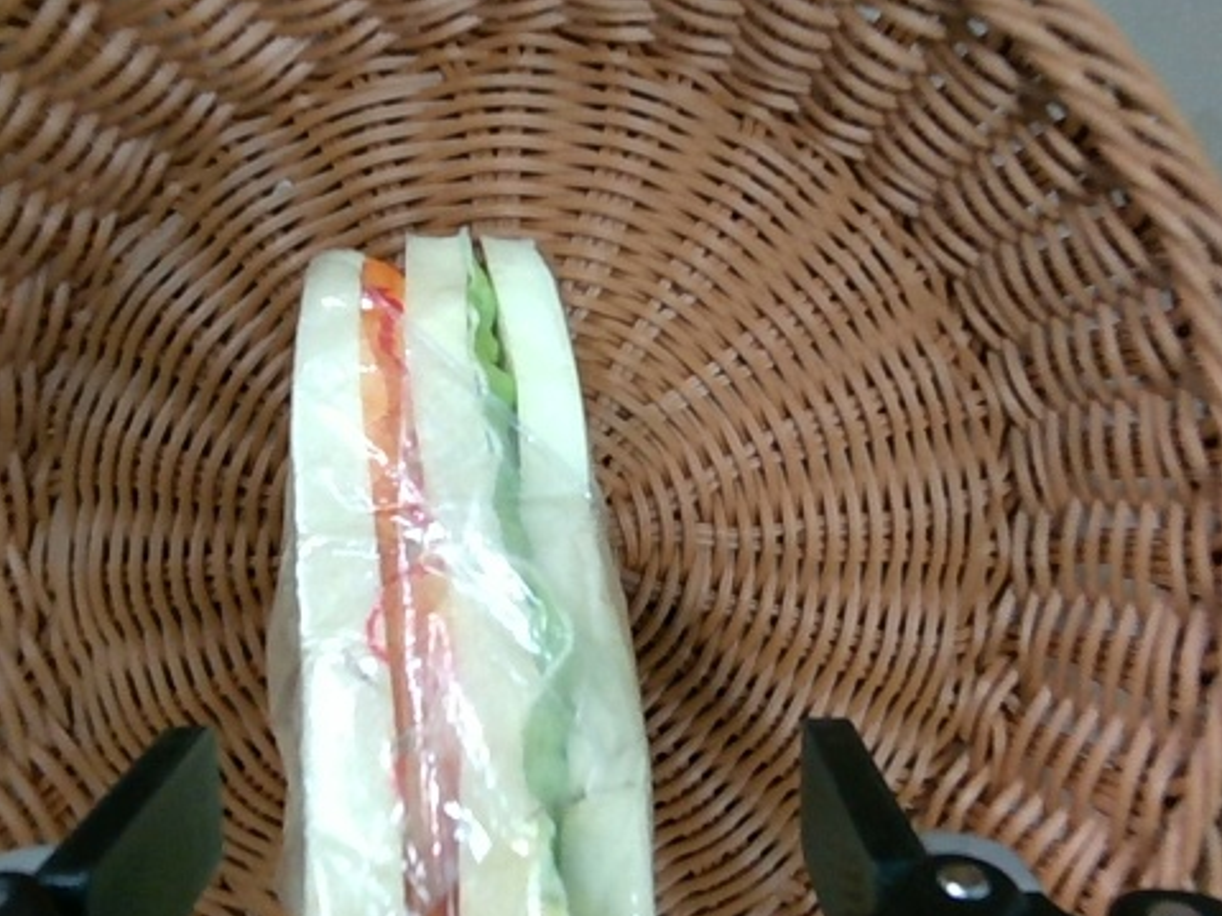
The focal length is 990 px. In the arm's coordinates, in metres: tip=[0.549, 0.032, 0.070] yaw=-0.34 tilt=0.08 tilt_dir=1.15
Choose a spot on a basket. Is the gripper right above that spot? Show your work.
Basket: pixel (940, 391)
Where the gripper would land: (502, 690)
Offset right in the picture ≈ 0.092 m
Offset up in the picture ≈ 0.043 m
Picture right, in the arm's axes = (cos(yaw), sin(yaw)) = (cos(-0.34), sin(-0.34)) = (0.943, -0.333)
Picture up, in the arm's axes = (-sin(yaw), cos(yaw)) = (0.333, 0.943)
Move = offset right × picture right + offset up × picture up = 0.092 × (0.943, -0.333) + 0.043 × (0.333, 0.943) = (0.101, 0.010) m
Target = tip + move = (0.549, 0.032) + (0.101, 0.010) = (0.650, 0.042) m
Length of the move = √(0.101² + 0.010²) = 0.101 m
Lined up (within 0.02 m)? 0.101 ≥ 0.02, so no
